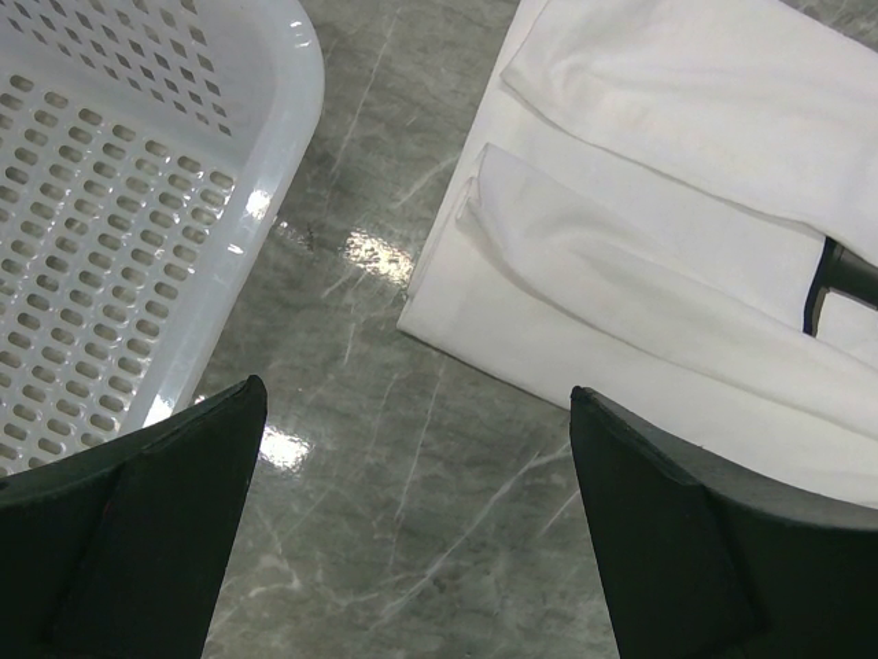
the white cloth at x=742, y=99 along-axis offset from the fingertips:
19.5 cm
lateral move to align with the white cloth at x=742, y=99:
right 16.5 cm
